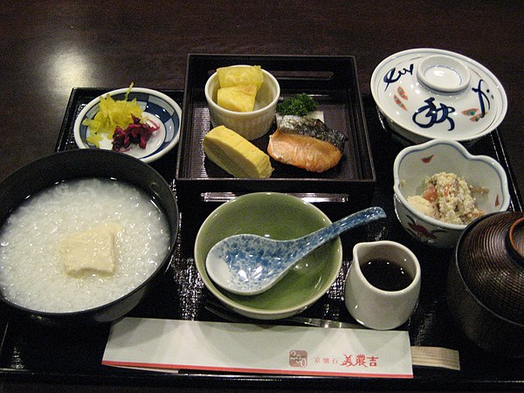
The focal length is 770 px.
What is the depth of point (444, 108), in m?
0.624
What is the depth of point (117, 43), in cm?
78.9
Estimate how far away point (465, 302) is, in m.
0.513
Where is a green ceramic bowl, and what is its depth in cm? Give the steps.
Location: (275, 227)
Opposite edges: (216, 210), (324, 292)
Size in the image = sqrt((324 - 216)^2 + (292 - 210)^2) = 136 px
True size: about 9.9 cm
Distance from the camera = focal length * true size / size in the image = 770 * 9.9 / 136 = 56.1 cm
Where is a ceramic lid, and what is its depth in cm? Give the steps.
Location: (439, 93)
Opposite edges: (371, 78), (506, 109)
Size in the image = sqrt((506 - 371)^2 + (109 - 78)^2) = 139 px
True size: about 11.3 cm
Distance from the camera = focal length * true size / size in the image = 770 * 11.3 / 139 = 62.6 cm
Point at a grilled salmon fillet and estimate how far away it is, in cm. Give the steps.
Location: (306, 144)
Opposite edges: (270, 136), (341, 152)
Size in the image = sqrt((341 - 270)^2 + (152 - 136)^2) = 73 px
True size: about 6.0 cm
Distance from the camera = focal length * true size / size in the image = 770 * 6.0 / 73 = 63.3 cm
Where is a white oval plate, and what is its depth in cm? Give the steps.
Location: (150, 110)
Opposite edges: (74, 123), (180, 122)
Size in the image = sqrt((180 - 74)^2 + (123 - 122)^2) = 106 px
True size: about 9.1 cm
Distance from the camera = focal length * true size / size in the image = 770 * 9.1 / 106 = 66.1 cm
